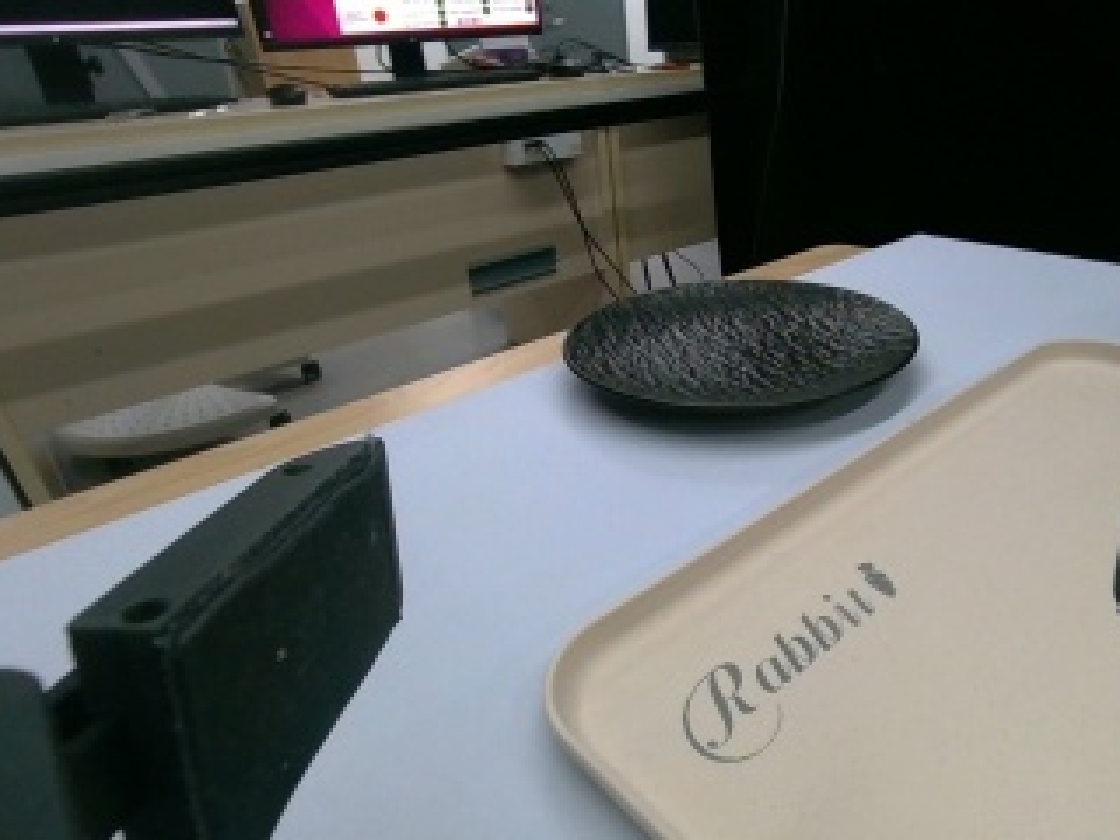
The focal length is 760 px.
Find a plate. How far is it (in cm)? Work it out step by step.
Location: (740, 344)
Edges: (565, 346), (918, 346)
Apparent size = 918 - 565 = 353 px
True size: about 19.9 cm
Distance from the camera = focal length * true size / apparent size = 760 * 19.9 / 353 = 42.8 cm
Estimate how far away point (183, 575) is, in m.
0.062
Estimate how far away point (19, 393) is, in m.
1.103
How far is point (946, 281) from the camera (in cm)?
59.1
